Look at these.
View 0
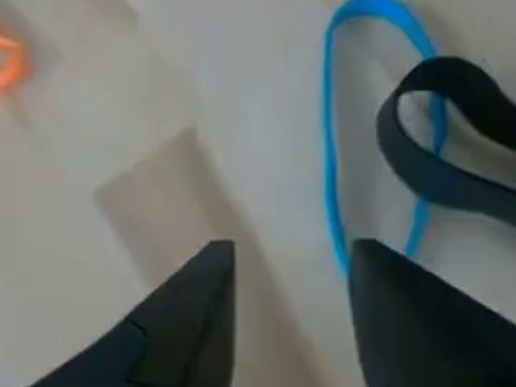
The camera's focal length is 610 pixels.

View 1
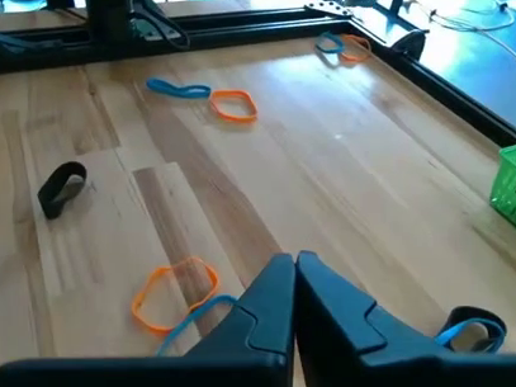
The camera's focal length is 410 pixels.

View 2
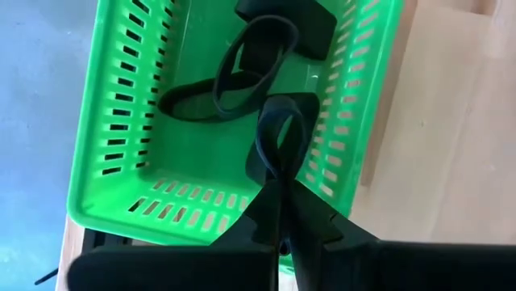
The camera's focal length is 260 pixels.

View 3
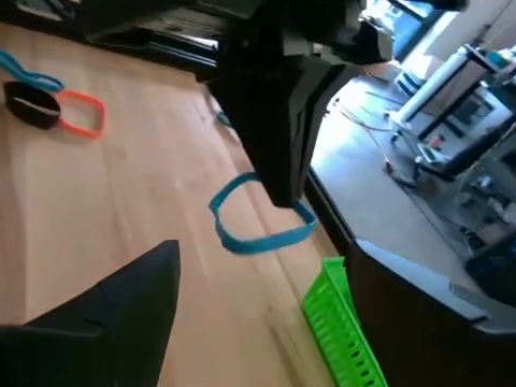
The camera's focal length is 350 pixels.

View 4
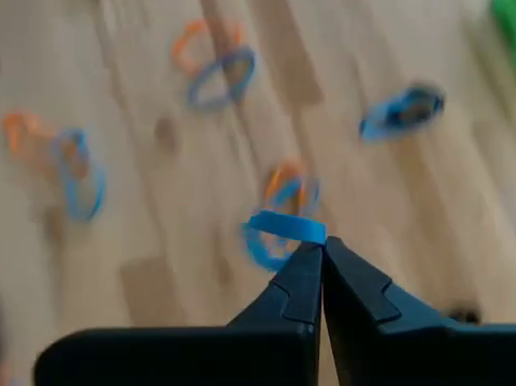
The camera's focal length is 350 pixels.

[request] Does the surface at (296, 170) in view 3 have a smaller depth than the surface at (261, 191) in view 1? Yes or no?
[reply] yes
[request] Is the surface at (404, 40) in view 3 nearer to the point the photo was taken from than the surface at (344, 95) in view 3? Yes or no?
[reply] no
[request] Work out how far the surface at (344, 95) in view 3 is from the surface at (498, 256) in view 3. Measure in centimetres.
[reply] 210.4
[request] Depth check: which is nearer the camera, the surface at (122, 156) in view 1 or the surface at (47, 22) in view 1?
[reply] surface at (122, 156) in view 1
